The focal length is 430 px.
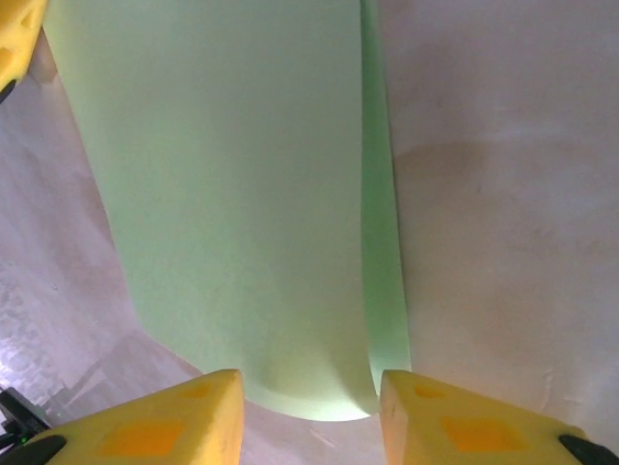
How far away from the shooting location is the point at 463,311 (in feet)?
0.254

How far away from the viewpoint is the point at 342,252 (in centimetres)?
8.8

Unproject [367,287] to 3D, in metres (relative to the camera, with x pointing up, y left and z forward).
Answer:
(-0.011, -0.012, 0.088)

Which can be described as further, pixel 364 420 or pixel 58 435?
pixel 364 420

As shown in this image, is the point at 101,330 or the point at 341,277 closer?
the point at 341,277

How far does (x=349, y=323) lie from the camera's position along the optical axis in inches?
3.76

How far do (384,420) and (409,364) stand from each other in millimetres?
13

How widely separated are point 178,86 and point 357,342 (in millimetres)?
70

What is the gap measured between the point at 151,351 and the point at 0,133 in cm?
10.3

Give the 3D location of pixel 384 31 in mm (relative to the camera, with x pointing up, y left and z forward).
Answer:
(30, -11, 64)

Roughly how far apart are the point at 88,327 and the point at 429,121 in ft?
0.629

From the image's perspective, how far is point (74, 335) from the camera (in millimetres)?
221

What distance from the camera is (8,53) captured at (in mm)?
112

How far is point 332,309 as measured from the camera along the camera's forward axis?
0.318ft

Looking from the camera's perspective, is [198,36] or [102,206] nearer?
[198,36]

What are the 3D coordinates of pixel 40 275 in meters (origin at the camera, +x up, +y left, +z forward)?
(-0.021, 0.133, 0.212)

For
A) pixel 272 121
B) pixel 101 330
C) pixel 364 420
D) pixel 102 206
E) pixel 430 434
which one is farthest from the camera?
pixel 101 330

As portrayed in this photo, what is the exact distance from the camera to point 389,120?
70 mm

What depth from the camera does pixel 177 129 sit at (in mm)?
102

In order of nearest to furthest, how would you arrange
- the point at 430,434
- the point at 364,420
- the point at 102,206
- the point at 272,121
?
1. the point at 430,434
2. the point at 272,121
3. the point at 364,420
4. the point at 102,206

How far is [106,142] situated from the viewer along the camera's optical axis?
12.3 centimetres

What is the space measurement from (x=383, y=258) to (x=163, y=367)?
0.122 meters

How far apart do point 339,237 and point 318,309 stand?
0.021 metres
